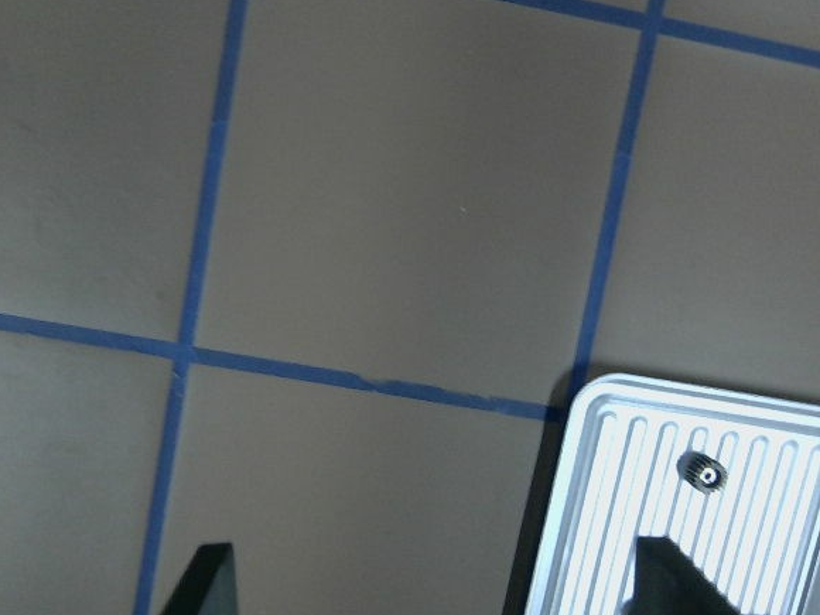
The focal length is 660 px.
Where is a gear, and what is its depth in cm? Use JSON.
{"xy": [703, 470], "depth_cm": 41.0}
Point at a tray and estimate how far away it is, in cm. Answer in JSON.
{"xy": [619, 518], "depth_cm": 41.7}
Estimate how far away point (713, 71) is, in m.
0.388
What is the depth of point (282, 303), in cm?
39.3
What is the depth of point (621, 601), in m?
0.424
